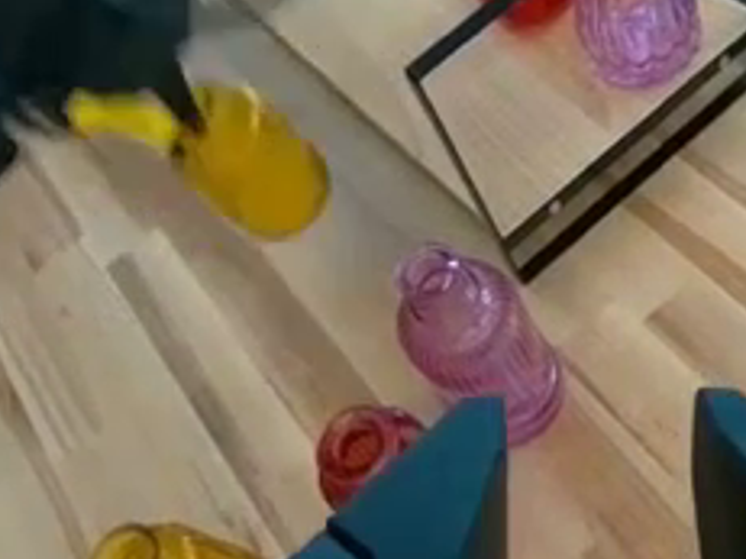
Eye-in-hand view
the ribbed pink vase at (469, 337) measured width:
54 mm
the yellow vase at (247, 159) z-depth:
547 mm
distance from the ribbed pink vase at (469, 337) to the yellow vase at (247, 159):
162 mm
